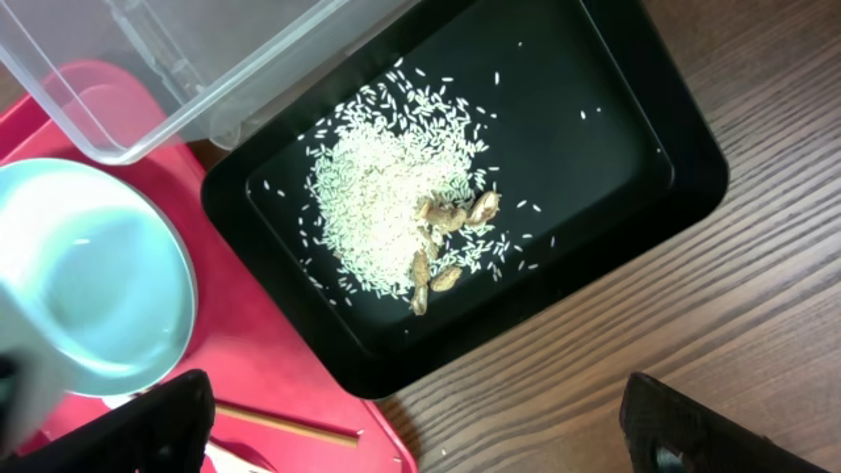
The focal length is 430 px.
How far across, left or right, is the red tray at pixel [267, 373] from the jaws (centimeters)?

left by 11.9

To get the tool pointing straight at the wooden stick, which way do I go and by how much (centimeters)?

left by 13.7 / down by 20.7

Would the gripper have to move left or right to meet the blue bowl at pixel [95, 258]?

left

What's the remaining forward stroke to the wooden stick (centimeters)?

18.2

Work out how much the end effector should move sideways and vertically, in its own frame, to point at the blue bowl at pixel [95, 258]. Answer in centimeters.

left by 24.3 / down by 7.6

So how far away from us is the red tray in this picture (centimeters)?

33.6

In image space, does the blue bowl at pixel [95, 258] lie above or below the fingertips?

above

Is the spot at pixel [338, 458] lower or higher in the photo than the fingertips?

lower

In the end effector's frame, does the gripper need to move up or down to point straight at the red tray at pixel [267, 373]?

down

